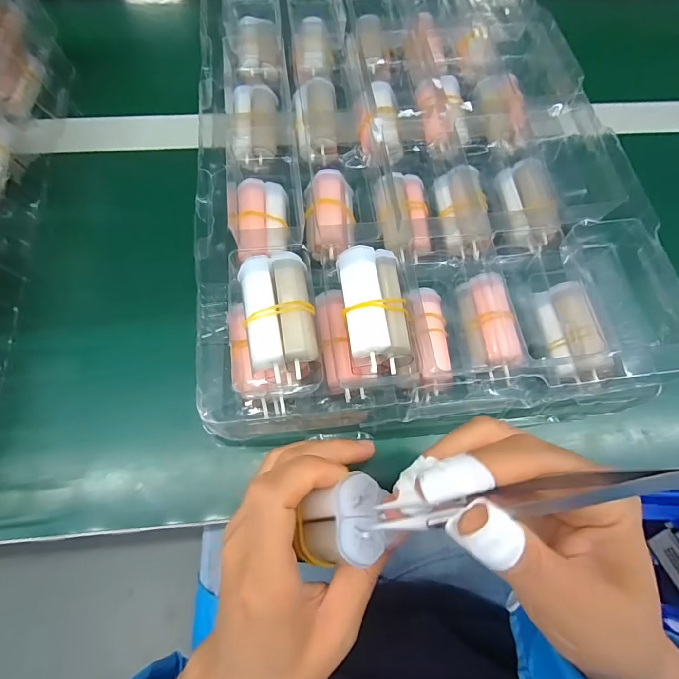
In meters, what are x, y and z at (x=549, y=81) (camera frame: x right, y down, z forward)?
(0.173, -0.212, 0.315)

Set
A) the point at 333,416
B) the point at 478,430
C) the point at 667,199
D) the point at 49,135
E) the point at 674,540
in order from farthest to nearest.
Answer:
the point at 667,199 > the point at 674,540 > the point at 49,135 > the point at 333,416 > the point at 478,430

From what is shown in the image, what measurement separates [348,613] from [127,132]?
1.371ft

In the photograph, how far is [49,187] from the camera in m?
0.305

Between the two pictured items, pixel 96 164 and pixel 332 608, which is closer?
pixel 332 608

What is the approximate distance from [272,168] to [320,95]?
0.234 ft

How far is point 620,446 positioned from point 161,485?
0.292 metres

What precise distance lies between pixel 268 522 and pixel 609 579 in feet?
0.419

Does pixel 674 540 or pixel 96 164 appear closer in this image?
pixel 96 164

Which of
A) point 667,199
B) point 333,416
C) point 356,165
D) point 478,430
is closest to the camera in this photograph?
point 478,430

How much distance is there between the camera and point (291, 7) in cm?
34.6

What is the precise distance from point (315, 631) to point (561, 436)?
190 mm

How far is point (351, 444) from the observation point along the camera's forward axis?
20.2 centimetres

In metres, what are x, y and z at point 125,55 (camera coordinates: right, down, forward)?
(-0.571, -0.759, 1.024)

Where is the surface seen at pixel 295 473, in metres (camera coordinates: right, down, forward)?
(-0.018, 0.055, 0.158)

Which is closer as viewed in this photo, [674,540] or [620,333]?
[620,333]

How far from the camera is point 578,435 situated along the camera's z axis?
0.830 feet

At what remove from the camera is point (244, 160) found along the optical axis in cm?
29.6

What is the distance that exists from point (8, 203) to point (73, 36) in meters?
0.994

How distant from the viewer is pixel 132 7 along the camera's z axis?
0.991 m

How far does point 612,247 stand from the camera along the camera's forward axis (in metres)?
0.258

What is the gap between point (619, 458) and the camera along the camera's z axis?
248 millimetres

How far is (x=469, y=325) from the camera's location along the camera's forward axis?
0.255 m
